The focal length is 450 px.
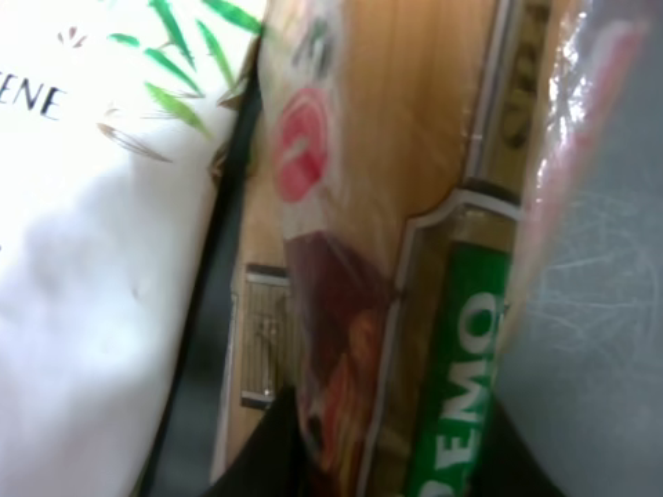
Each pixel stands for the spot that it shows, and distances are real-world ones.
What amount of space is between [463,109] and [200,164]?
0.193 ft

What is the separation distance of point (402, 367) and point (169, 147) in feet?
0.210

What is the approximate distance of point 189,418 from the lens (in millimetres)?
109

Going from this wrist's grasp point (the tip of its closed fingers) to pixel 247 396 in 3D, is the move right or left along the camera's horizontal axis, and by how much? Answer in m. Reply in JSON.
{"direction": "left", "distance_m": 0.024}

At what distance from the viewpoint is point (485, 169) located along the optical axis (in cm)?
5.6

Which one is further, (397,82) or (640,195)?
(640,195)

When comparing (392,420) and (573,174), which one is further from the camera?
(573,174)

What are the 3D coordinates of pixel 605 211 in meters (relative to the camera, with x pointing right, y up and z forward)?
(0.064, 0.009, 0.099)

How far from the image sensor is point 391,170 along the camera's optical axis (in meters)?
0.061

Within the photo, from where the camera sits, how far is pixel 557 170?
10.2 cm

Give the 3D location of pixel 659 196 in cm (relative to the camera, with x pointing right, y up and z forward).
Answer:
(7.5, 1.2, 9.6)

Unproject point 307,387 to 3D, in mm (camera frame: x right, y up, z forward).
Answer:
(-4, -22, 72)

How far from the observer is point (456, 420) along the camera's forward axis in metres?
0.059

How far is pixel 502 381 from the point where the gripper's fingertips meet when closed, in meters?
0.035

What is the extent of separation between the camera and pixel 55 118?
0.290 ft

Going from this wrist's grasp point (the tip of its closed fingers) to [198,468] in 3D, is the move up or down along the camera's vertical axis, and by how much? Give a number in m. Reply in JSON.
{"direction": "down", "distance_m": 0.018}

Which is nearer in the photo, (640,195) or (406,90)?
(406,90)

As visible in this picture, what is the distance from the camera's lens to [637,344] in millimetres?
98

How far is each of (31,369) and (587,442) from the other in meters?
0.120

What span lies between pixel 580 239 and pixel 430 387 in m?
0.065

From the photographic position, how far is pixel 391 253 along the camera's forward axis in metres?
0.062

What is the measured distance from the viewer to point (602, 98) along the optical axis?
9.9 cm

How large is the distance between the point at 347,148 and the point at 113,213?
0.169 feet

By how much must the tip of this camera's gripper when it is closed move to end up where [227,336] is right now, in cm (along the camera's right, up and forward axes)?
(-3.2, 1.4, 1.2)
